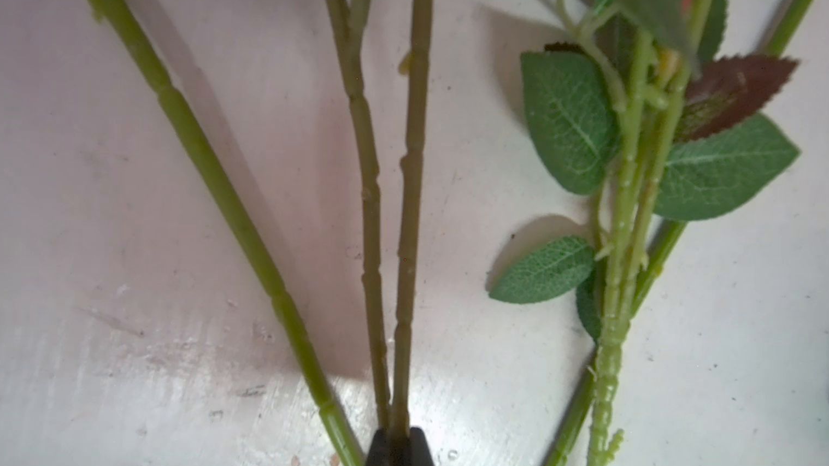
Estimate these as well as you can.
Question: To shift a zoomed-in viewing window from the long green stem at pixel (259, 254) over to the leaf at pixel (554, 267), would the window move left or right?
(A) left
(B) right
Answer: B

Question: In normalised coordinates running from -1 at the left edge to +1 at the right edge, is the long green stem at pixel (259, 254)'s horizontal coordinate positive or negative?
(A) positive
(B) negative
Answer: B

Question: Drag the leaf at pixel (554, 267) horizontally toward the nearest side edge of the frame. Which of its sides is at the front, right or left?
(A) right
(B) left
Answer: A

